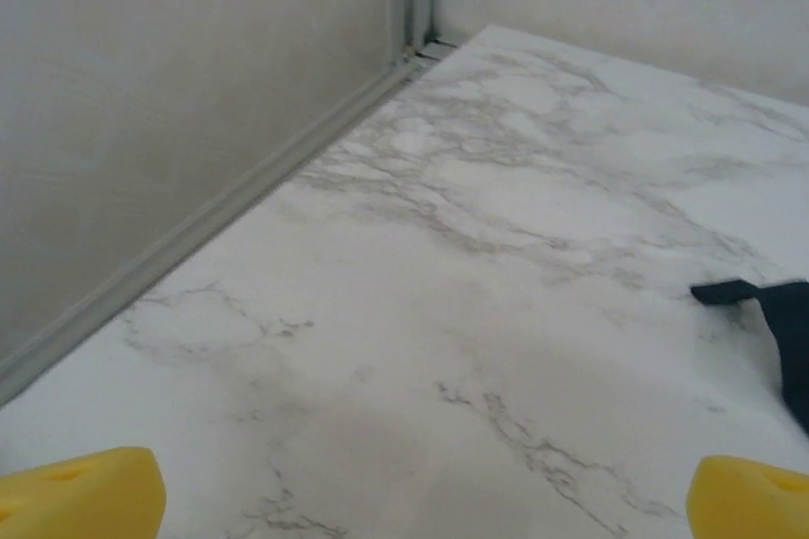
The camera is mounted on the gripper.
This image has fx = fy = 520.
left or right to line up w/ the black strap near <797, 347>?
right

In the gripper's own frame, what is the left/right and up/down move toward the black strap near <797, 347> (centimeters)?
14.8 centimeters right / 3.7 centimeters down

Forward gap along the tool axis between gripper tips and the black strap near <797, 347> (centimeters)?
10.7 centimeters

